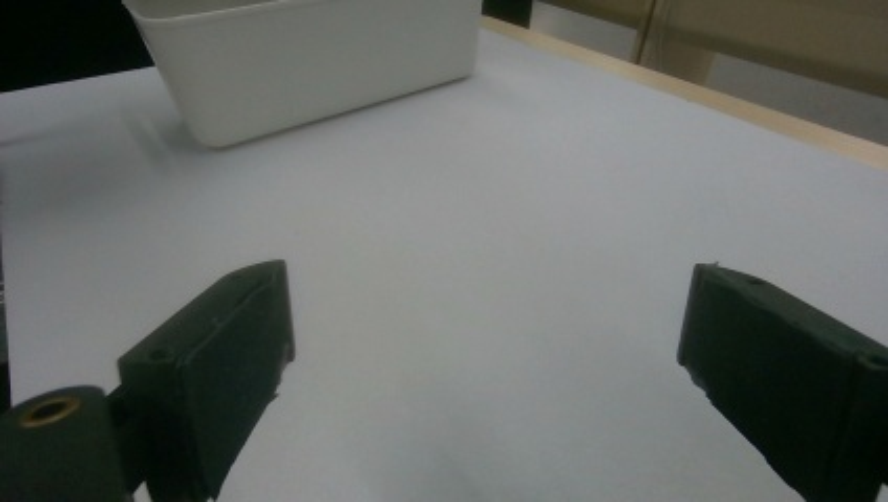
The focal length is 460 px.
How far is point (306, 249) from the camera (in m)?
0.261
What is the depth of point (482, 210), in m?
0.289
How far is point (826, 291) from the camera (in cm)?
23.7
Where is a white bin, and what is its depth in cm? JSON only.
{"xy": [269, 63], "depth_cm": 32.2}
